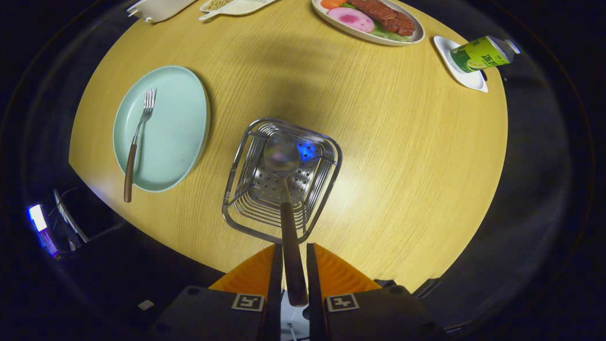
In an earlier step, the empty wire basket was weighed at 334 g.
The spot at pixel (432, 157) is how far from the camera (centimeters)? Just the number.
22.6
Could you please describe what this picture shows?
A gripper with orange fingers is at a wooden-looking table, with a long-handled utensil over a metal wire basket, a fork on a pale green plate, a plate of food and a green carton or bottle lying on a white dish.
How far back from the lens is the table near (385, 150) (centimeters)? Just the number.
22.6
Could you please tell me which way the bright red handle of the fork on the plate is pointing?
The fork's handle is brown, not red.
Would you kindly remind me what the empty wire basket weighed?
The empty wire basket weighed 334 g.
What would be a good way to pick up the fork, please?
Grip it by the handle, away from the prongs.
Give me the depth of the spot at pixel (202, 157). Use centimeters. Just the number.
23.1
For the spot at pixel (269, 254) and the plate near (174, 133), which is farther from the camera?
plate near (174, 133)
